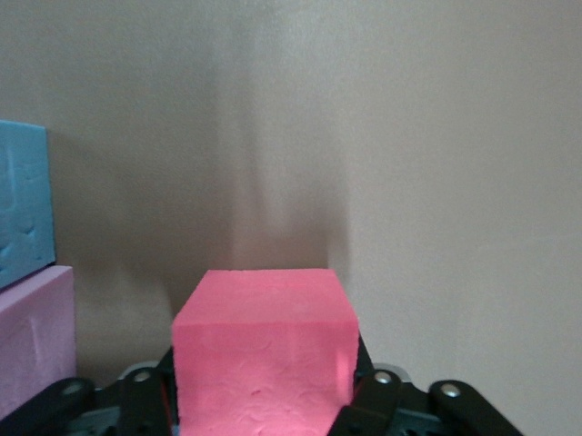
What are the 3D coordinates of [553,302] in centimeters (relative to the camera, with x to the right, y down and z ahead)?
(14.7, 4.6, 19.8)

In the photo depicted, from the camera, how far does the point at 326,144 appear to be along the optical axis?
16.6 cm

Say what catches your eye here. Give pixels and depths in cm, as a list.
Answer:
- red block (264, 354): 10.7 cm

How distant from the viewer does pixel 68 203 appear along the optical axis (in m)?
0.154

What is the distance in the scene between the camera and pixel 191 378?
0.349ft

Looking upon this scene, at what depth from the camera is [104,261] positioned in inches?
6.30

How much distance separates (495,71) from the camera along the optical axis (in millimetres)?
172

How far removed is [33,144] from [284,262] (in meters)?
0.117

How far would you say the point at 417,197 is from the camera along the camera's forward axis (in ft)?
0.579

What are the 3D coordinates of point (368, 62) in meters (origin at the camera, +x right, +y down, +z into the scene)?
(0.035, -0.074, 0.162)

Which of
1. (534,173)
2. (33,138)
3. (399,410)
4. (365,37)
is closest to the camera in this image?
(399,410)

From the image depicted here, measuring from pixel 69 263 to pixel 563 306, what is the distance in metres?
0.261

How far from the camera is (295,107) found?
161 millimetres

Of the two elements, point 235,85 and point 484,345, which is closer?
point 235,85

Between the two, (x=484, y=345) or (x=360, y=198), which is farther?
(x=484, y=345)

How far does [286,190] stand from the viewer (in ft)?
0.546

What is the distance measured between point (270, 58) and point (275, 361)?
0.412ft

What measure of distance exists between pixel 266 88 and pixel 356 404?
0.130 metres
